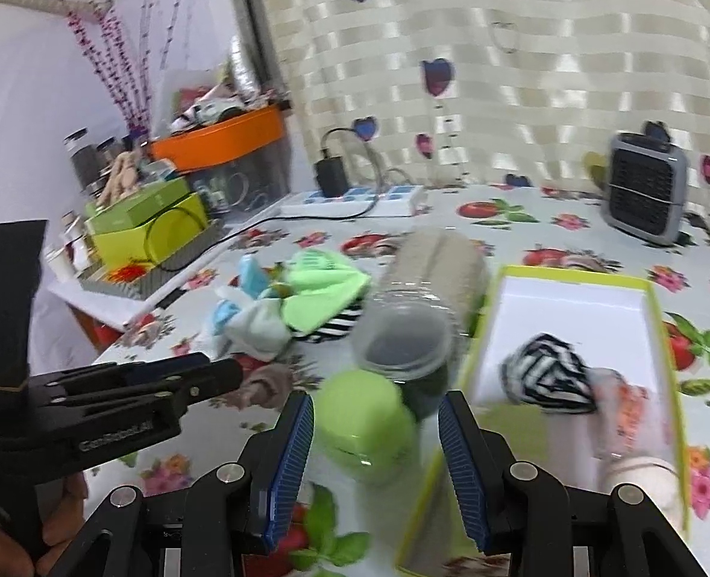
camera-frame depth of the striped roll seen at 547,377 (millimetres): 219
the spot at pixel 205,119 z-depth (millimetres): 621
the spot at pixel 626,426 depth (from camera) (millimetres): 166
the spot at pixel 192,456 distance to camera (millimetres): 262
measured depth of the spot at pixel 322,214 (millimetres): 633
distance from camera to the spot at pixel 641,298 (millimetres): 271
